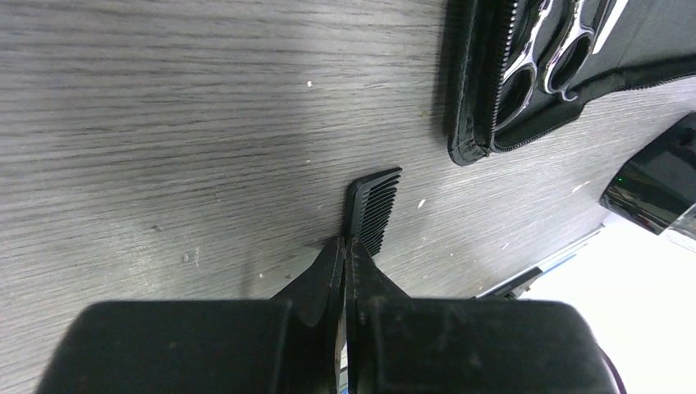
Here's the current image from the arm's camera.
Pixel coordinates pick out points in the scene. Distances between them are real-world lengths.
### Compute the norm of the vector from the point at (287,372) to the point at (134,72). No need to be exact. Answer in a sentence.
My estimate is 62 mm.

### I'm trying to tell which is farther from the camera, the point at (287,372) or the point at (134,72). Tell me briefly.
Probably the point at (134,72).

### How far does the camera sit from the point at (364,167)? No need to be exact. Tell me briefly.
Depth: 126 mm.

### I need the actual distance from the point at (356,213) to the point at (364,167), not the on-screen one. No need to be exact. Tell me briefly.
Just about 20 mm.

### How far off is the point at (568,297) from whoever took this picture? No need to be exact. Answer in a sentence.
I'd say 681 mm.

